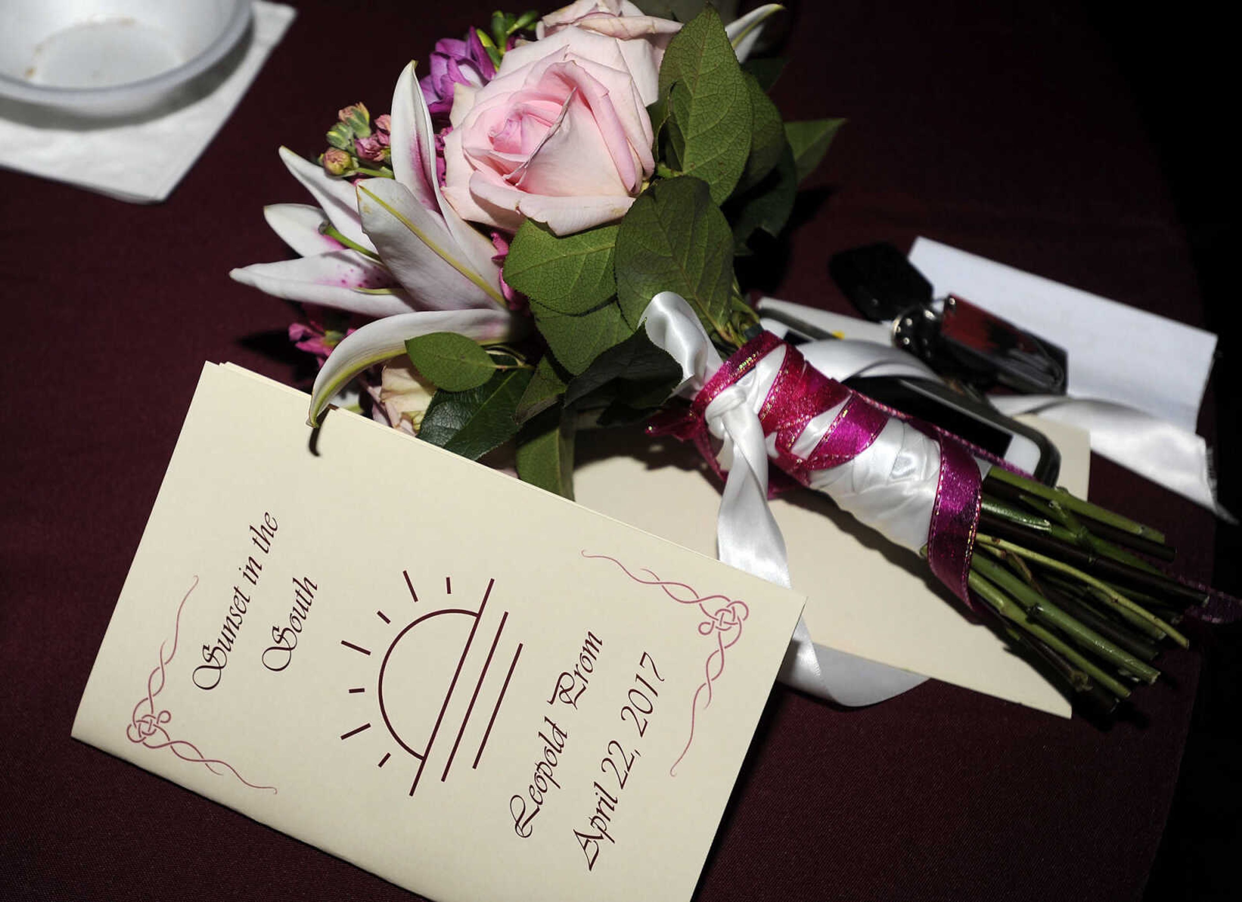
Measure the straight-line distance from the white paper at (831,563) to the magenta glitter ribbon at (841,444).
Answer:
~5.2 cm
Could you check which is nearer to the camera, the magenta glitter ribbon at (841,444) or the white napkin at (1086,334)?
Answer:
the magenta glitter ribbon
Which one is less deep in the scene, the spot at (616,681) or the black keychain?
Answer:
the spot at (616,681)
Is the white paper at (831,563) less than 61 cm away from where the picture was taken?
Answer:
yes
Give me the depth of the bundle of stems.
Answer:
~39.9 cm
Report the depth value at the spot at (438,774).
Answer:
~35.2 cm
